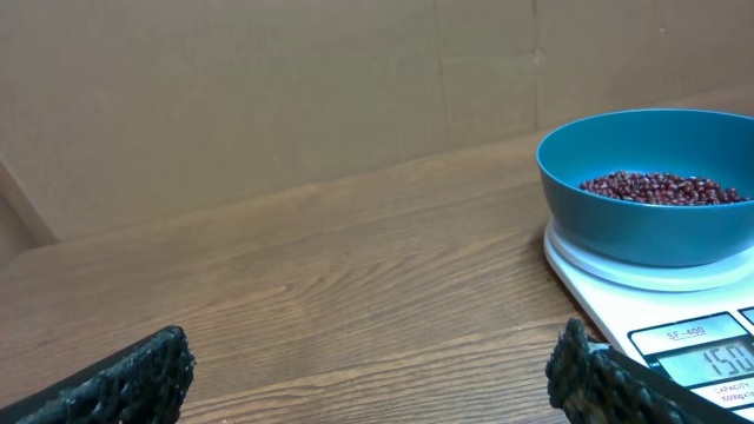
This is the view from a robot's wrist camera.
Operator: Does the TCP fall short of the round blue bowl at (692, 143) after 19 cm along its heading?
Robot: Yes
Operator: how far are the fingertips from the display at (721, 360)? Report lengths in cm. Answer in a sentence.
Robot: From the end effector fingertips to the display at (721, 360) it is 25.1 cm.
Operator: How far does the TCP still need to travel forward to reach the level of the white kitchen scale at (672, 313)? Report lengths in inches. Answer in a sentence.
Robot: Along the tool axis, the white kitchen scale at (672, 313) sits beyond the tool tip by 5.1 in.
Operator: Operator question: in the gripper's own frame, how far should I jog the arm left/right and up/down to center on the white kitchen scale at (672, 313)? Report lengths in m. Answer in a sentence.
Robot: Move the gripper 0.199 m to the right and 0.102 m down.
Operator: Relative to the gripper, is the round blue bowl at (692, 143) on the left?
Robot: No
